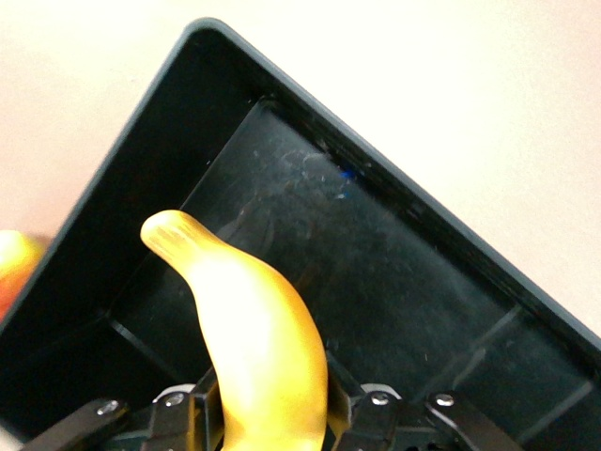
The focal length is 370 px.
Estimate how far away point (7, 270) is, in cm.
25.0
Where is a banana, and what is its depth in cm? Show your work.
Location: (257, 326)
Endpoints: (206, 344), (304, 306)
Apparent size = √((304 − 206)² + (344 − 306)²) = 105 px
Actual size ≈ 3.5 cm
Depth = focal length × actual size ÷ apparent size = 370 × 3.5 ÷ 105 = 12.3 cm
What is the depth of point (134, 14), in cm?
24.4
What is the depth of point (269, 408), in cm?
11.0
